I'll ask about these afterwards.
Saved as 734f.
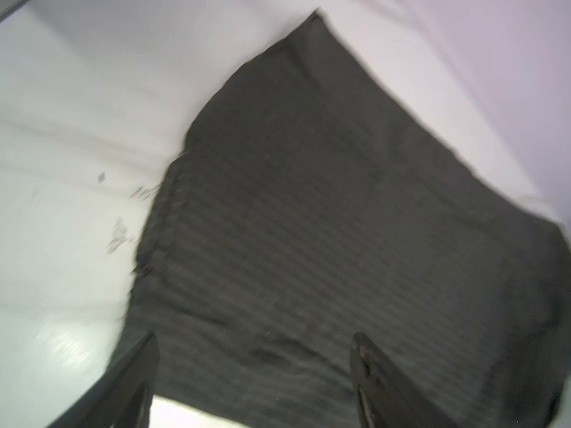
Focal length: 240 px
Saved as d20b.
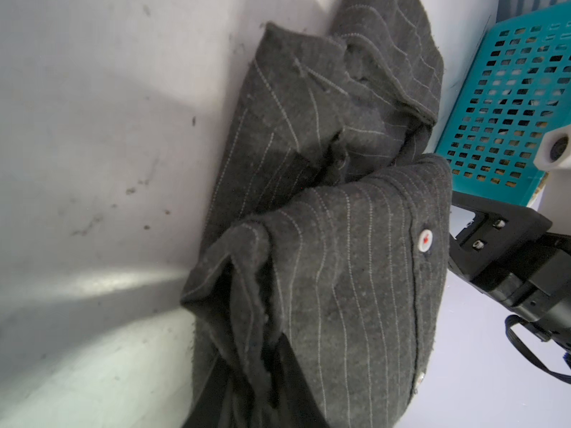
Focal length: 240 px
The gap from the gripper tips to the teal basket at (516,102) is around 39.3 centimetres.
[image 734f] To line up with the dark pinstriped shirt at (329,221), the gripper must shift right.
